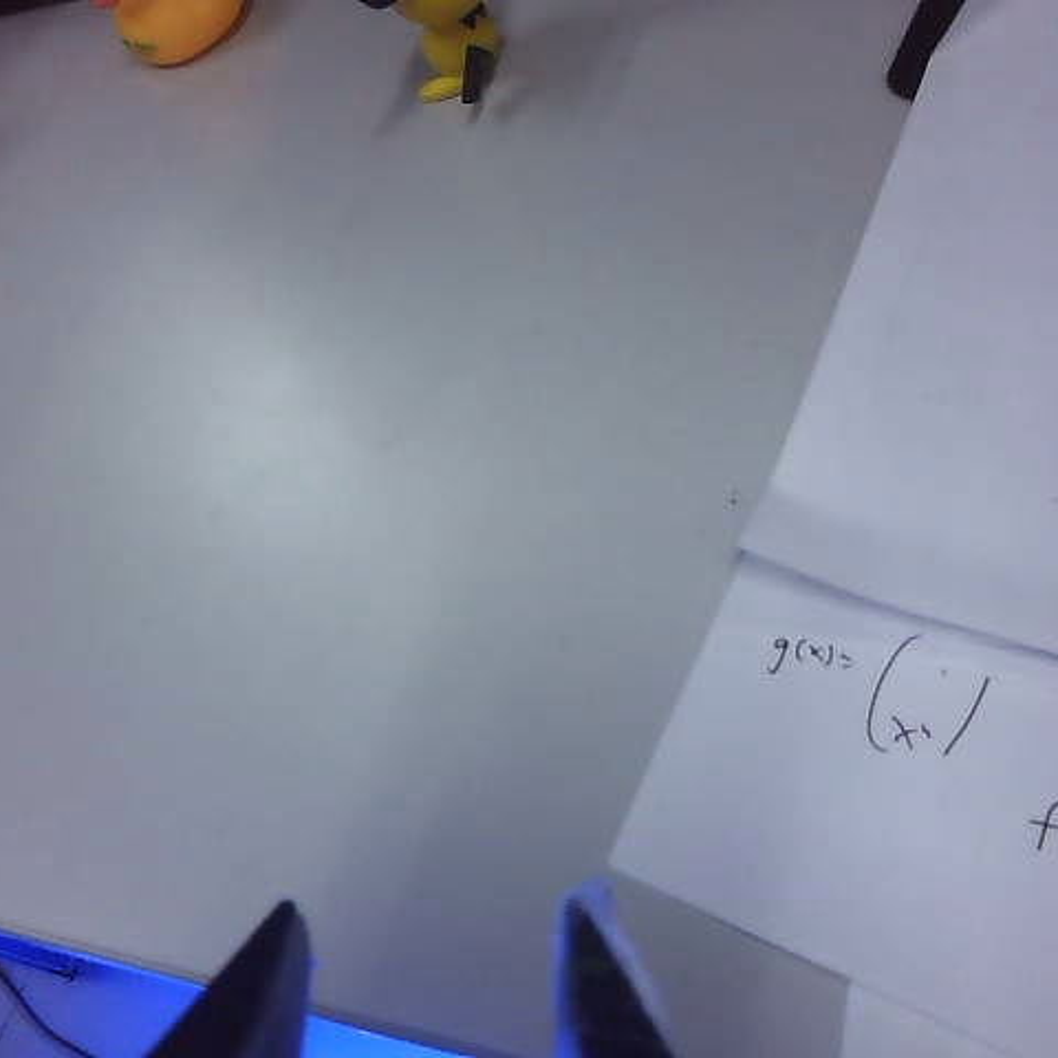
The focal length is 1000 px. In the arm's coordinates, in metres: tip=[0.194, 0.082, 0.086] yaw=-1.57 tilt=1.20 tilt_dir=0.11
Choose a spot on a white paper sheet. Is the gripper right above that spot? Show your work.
White paper sheet: at (997, 660)
Spot straight below the gripper: (583, 1048)
Gap right in the image ≈ 0.071 m
Gap up in the image ≈ 0.056 m
Image right, in the arm's axes = (cos(yaw), sin(yaw)) = (cos(-1.57), sin(-1.57)) = (0.001, -1.000)
Image up, in the arm's axes = (-sin(yaw), cos(yaw)) = (1.000, 0.001)
Move = gap right × image right + gap up × image up = 0.071 × (0.001, -1.000) + 0.056 × (1.000, 0.001) = (0.056, -0.071) m
New position = tip + move = (0.194, 0.082) + (0.056, -0.071) = (0.250, 0.011) m
Length of the move = √(0.056² + (-0.071)²) = 0.090 m
Lined up (within 0.02 m)? 0.090 ≥ 0.02, so no
